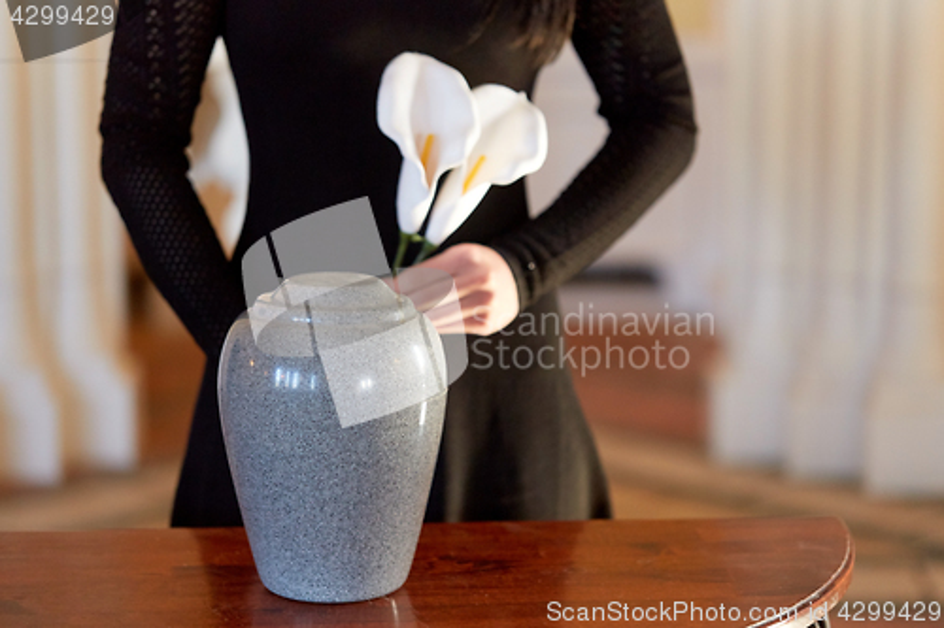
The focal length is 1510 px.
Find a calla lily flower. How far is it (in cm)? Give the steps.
Location: (425, 129)
Opposite edges: (395, 264), (427, 57)
Span in the image = √((427 - 395)² + (264 - 57)²) = 209 px
Actual span ≈ 18.6 cm
Depth = focal length × actual span / span in the image = 1510 × 18.6 / 209 = 134.4 cm
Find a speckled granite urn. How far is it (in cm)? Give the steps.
Location: (333, 432)
Opposite edges: (333, 274), (333, 598)
Span in the image = 598 - 274 = 324 px
Actual span ≈ 26.8 cm
Depth = focal length × actual span / span in the image = 1510 × 26.8 / 324 = 124.9 cm
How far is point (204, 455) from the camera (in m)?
1.678
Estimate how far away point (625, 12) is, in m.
1.683
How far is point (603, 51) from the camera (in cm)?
171.3
